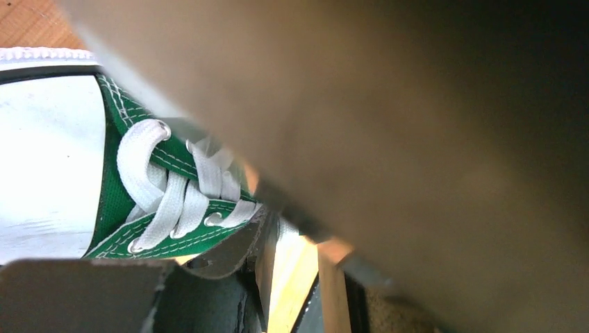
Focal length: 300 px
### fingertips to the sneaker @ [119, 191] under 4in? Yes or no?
yes

